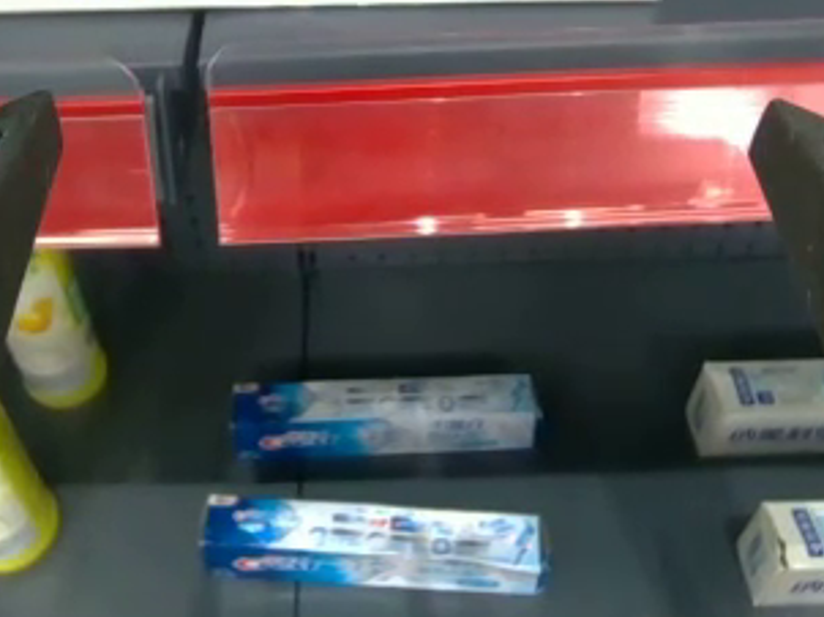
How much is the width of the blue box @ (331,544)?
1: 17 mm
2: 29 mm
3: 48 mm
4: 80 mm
3
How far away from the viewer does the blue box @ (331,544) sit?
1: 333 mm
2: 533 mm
2
